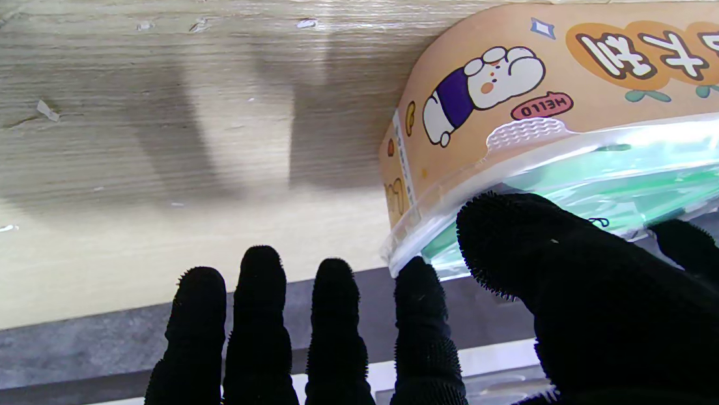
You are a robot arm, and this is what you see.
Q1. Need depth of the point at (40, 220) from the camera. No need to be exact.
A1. 0.16 metres

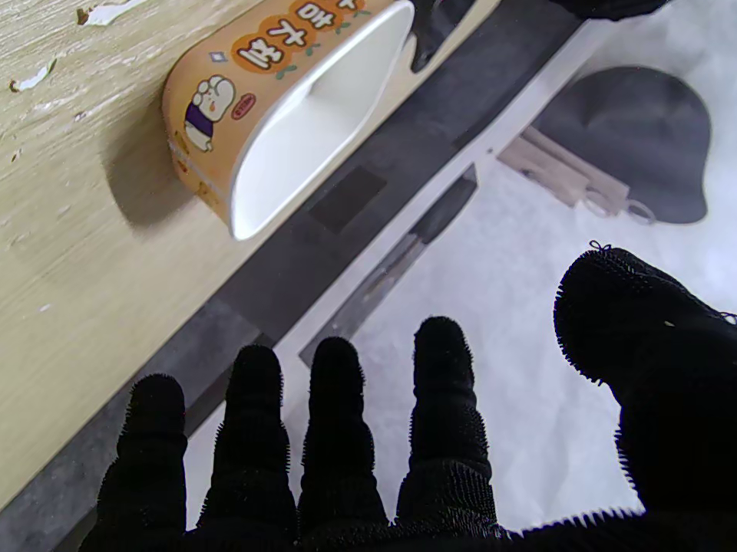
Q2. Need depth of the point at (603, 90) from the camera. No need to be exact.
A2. 0.83 metres

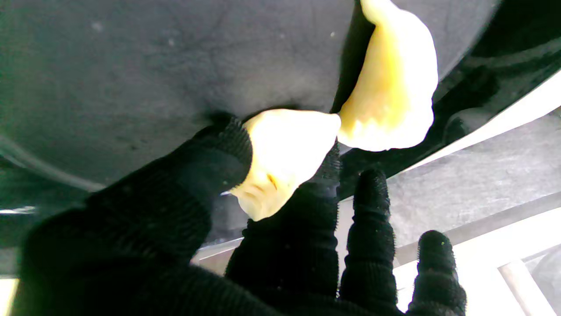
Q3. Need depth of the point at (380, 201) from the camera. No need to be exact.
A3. 0.14 metres

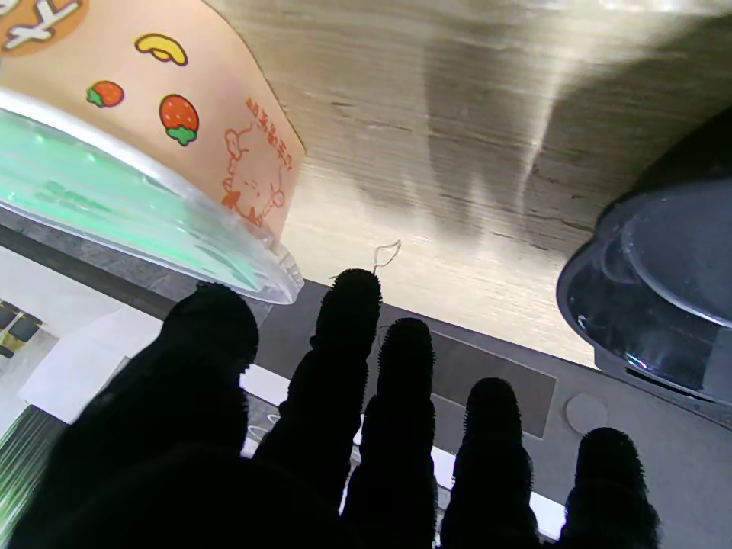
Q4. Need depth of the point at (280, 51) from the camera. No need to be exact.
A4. 0.12 metres

